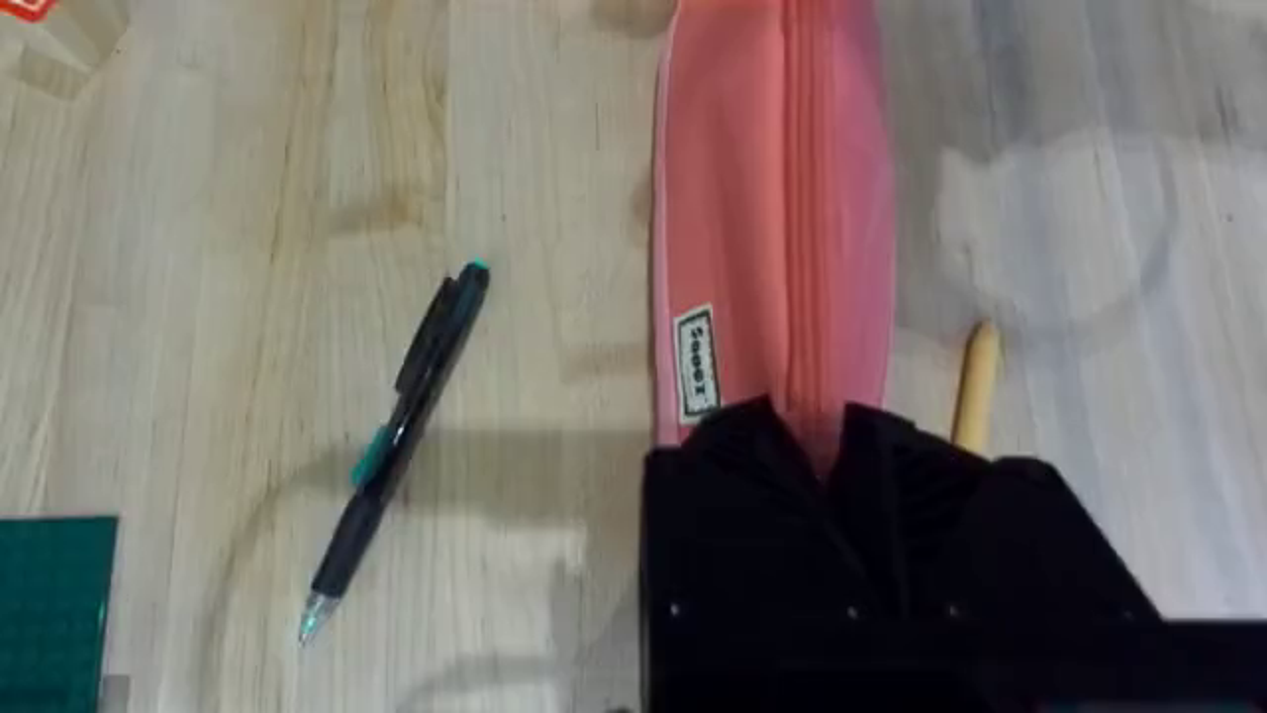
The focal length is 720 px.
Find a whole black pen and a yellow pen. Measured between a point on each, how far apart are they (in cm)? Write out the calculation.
Whole black pen: pixel (392, 454), depth ≈ 25.9 cm
Yellow pen: pixel (973, 387), depth ≈ 27.8 cm
Gap across the image ≈ 21.8 cm
Depth gap = 27.8 - 25.9 = 1.9 cm
Distance = √(gap across the image² + depth gap²) = √(21.8² + 1.9²) = 21.9 cm
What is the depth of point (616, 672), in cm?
25.2
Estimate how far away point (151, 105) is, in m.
0.288
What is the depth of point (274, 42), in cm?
29.6
